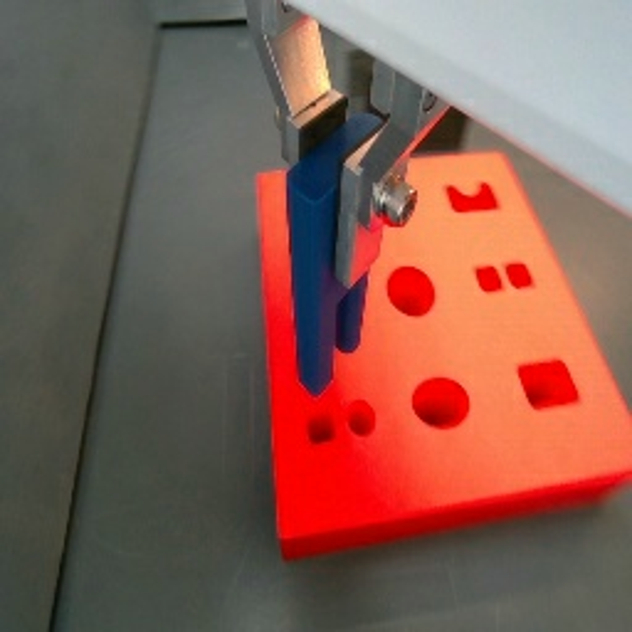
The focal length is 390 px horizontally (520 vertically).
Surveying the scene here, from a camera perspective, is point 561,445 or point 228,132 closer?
point 561,445

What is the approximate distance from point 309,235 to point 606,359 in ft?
1.056

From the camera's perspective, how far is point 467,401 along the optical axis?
0.821ft

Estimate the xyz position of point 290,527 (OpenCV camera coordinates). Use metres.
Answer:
(-0.010, 0.087, 0.214)

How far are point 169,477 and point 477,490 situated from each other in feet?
0.668

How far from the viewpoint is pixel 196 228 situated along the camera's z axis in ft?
1.240

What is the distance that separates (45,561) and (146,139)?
333 millimetres

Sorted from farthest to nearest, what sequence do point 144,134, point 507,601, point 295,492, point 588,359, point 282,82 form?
1. point 144,134
2. point 588,359
3. point 507,601
4. point 295,492
5. point 282,82

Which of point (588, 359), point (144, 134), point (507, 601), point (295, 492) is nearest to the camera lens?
point (295, 492)

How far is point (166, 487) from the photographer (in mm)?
270

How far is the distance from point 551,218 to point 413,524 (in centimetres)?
29.8

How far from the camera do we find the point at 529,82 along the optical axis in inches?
2.37

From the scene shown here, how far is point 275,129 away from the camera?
0.448 m

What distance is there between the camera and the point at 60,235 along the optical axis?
31.4 cm

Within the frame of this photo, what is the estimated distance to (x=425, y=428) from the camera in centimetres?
24.0

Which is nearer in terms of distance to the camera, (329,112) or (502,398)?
(329,112)

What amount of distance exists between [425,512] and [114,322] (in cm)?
26.9

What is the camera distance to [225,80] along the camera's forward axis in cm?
49.1

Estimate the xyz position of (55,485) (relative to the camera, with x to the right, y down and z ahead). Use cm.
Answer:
(-16.7, 8.2, 25.2)

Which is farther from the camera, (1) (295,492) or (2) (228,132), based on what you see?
(2) (228,132)

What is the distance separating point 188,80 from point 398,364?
15.85 inches

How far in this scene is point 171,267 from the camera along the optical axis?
35.5 cm

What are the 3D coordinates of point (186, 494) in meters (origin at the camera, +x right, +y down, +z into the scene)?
(-0.085, 0.092, 0.268)
